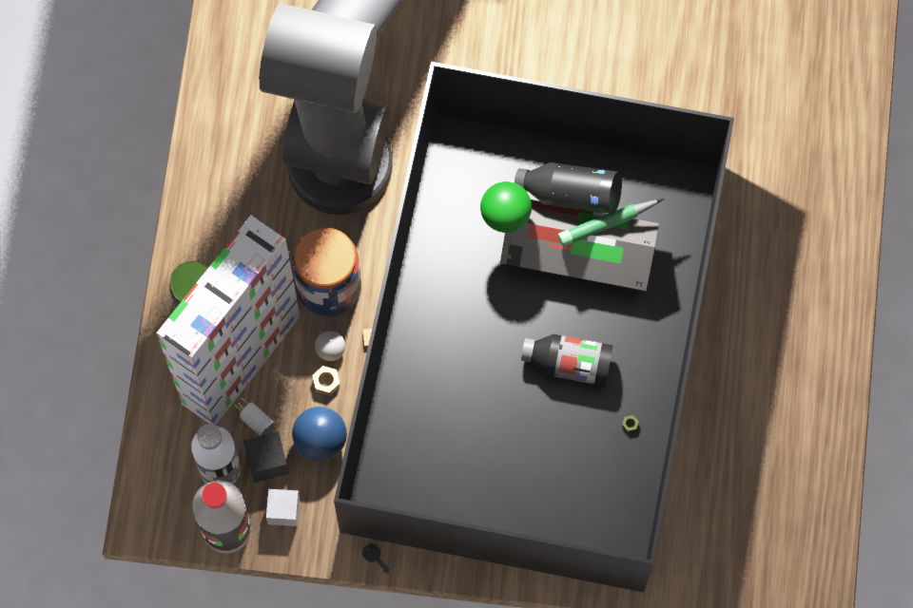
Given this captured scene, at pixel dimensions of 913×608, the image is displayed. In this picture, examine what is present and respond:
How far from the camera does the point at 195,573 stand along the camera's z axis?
415.1cm

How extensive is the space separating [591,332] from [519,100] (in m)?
0.32

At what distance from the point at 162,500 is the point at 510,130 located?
688mm

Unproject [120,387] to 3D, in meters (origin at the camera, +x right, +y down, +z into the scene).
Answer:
(-0.544, 0.135, 4.246)

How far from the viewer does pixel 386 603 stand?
4.14 meters

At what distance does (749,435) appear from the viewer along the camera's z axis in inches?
135.19

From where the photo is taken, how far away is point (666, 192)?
11.602ft

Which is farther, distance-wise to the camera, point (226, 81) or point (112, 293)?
point (112, 293)

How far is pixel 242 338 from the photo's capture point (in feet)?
10.80

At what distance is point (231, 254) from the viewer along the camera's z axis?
3.18m

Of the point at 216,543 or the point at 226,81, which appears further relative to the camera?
the point at 226,81

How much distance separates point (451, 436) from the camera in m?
3.43

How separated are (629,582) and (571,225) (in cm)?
47.3

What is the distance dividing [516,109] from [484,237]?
0.18 meters

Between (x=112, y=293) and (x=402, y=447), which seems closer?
(x=402, y=447)

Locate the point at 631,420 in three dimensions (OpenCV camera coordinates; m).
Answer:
(0.230, 0.153, 3.434)

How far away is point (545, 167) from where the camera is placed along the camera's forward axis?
134.45 inches
